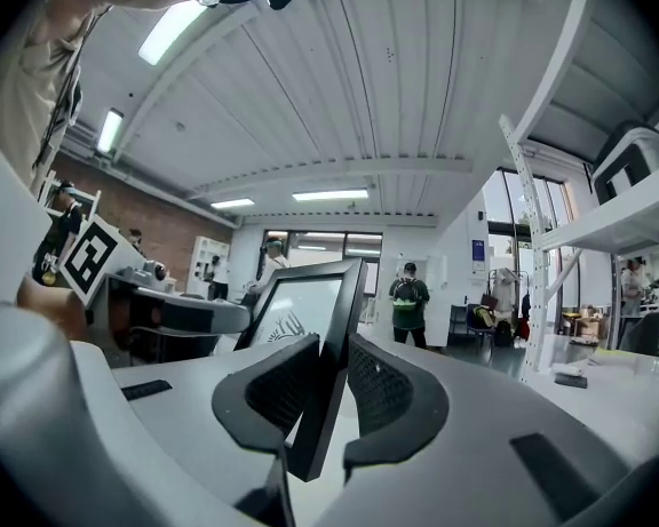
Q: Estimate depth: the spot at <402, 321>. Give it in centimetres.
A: 244.5 cm
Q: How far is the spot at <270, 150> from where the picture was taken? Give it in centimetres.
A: 214.0 cm
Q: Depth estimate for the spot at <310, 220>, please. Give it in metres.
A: 4.607 m
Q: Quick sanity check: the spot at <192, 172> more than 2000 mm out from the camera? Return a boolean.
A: true
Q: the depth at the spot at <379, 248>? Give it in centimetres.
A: 407.1 cm
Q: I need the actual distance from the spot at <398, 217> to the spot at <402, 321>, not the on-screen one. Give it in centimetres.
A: 240.1 cm
